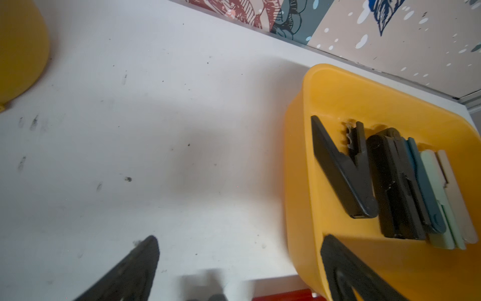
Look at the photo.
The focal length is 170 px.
Which way is the yellow box located at (430, 273) from the hand, and how far along each of the hand's axes? -> right: 0.274m, down: 0.172m, forward: 0.076m
